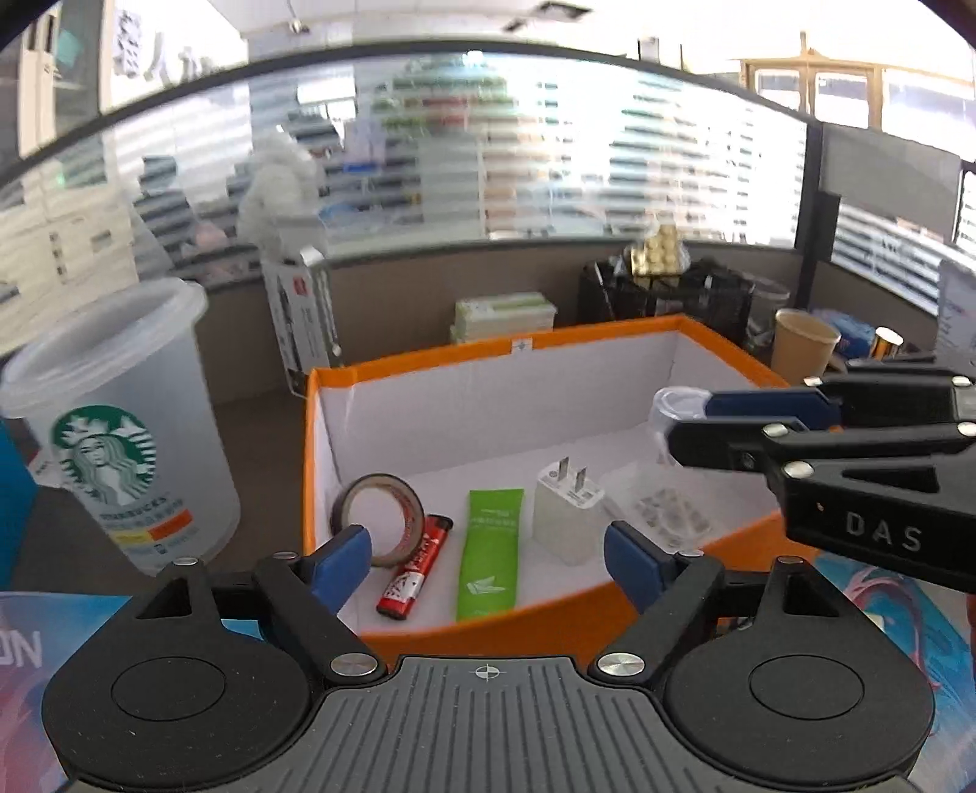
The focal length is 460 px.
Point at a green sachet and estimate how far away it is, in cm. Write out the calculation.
Position in the image: (489, 563)
Edge pixels: (463, 552), (517, 556)
Size in the image = √((517 - 463)² + (556 - 552)²) = 54 px
True size ≈ 3.3 cm
Distance = focal length × true size / size in the image = 460 × 3.3 / 54 = 28.1 cm
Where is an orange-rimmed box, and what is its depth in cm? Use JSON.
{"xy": [469, 416], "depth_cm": 33.0}
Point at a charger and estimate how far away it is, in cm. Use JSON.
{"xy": [567, 513], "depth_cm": 25.3}
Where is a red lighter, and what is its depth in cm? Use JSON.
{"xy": [401, 593], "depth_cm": 24.9}
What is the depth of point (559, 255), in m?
0.470
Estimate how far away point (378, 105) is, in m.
0.344
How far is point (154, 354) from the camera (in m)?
0.195
